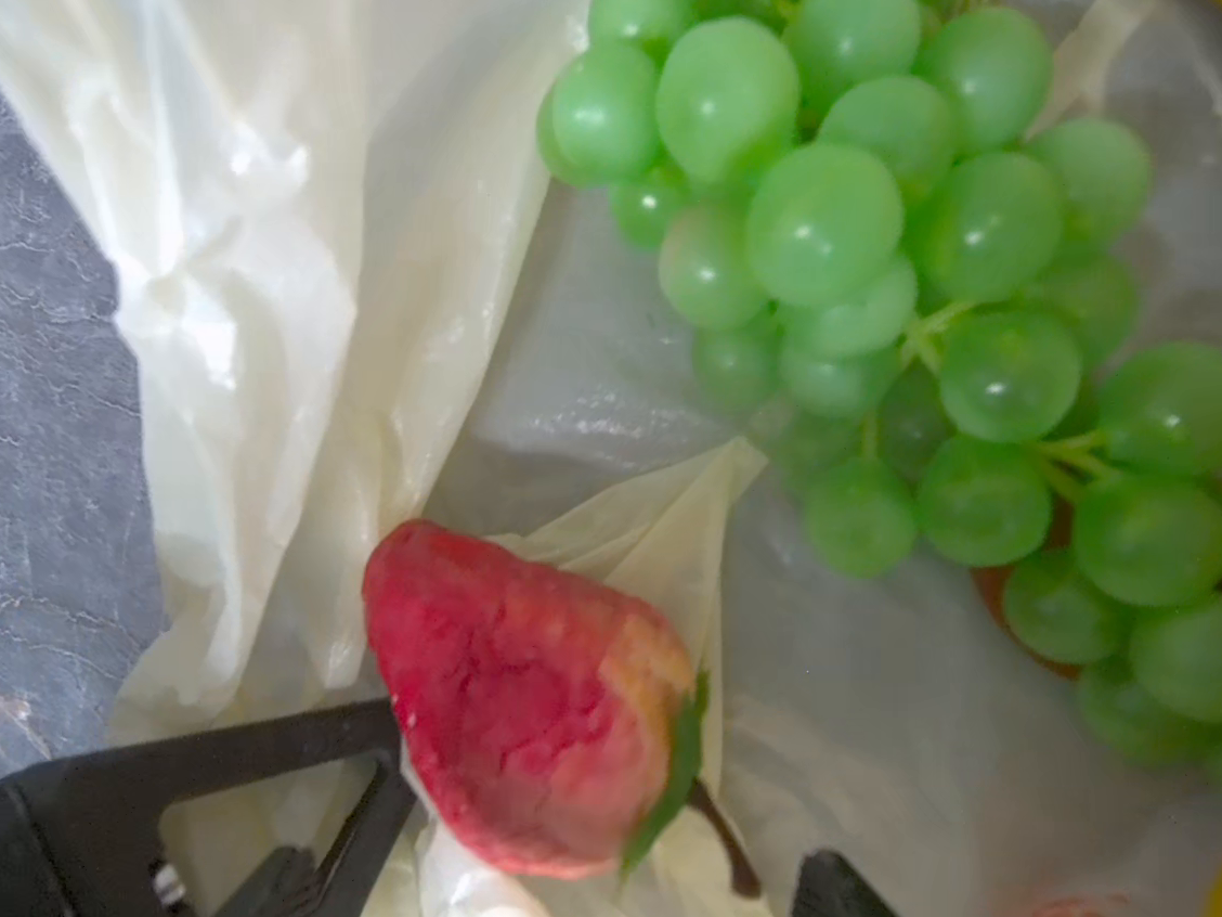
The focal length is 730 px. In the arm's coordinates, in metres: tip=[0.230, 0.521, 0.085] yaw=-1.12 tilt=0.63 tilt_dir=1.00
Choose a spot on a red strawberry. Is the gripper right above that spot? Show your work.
Red strawberry: pixel (520, 695)
Spot straight below the gripper: (618, 792)
Error right in the image ≈ -0.018 m
Error up in the image ≈ 0.014 m
Image right, in the arm's axes = (cos(yaw), sin(yaw)) = (cos(-1.12), sin(-1.12)) = (0.436, -0.900)
Image up, in the arm's axes = (-sin(yaw), cos(yaw)) = (0.900, 0.436)
Move = error right · image right + error up · image up = -0.018 · (0.436, -0.900) + 0.014 · (0.900, 0.436) = (0.005, 0.022) m
Target = tip + move = (0.230, 0.521) + (0.005, 0.022) = (0.235, 0.543) m
Distance to move = √(0.005² + 0.022²) = 0.023 m
Lined up (within 0.02 m)? 0.023 ≥ 0.02, so no
